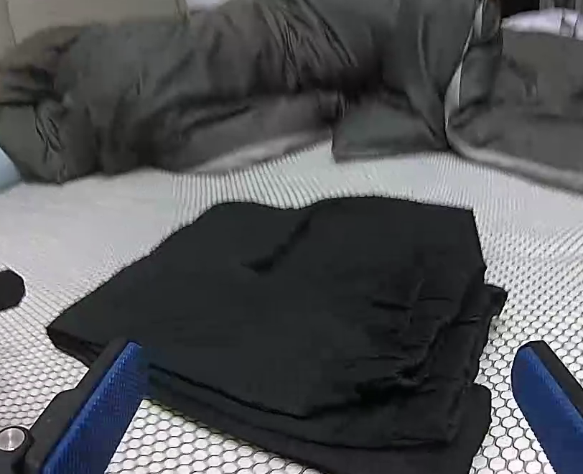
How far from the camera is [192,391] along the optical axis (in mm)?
255

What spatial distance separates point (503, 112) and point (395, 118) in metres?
0.18

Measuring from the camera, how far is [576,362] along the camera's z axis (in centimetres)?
23.8

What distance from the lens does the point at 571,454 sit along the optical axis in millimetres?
70

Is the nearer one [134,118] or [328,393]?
[328,393]

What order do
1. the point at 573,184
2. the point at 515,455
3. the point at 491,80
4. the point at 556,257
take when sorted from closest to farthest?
the point at 515,455 → the point at 556,257 → the point at 573,184 → the point at 491,80

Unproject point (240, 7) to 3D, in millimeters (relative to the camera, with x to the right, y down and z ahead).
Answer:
(-107, -444, 780)

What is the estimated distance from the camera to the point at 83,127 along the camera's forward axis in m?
0.75

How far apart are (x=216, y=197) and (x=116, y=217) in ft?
0.47

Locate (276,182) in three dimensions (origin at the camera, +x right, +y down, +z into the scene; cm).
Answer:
(-2.2, -7.6, 61.8)

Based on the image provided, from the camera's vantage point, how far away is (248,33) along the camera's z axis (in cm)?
75.8

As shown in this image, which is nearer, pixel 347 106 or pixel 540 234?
pixel 540 234

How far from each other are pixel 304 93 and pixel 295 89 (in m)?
0.02

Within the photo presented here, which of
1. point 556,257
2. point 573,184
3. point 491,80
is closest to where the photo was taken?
point 556,257

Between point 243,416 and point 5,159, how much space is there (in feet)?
2.82

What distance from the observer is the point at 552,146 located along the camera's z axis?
0.53 meters

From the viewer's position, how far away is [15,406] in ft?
0.89

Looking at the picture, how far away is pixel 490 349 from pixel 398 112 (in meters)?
0.51

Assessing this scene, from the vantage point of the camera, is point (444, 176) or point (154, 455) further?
point (444, 176)

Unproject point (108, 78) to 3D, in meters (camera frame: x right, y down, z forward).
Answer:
(-0.339, -0.283, 0.724)

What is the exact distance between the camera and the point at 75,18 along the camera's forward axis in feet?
4.69

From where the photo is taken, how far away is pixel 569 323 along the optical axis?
0.893 feet

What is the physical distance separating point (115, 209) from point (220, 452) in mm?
463
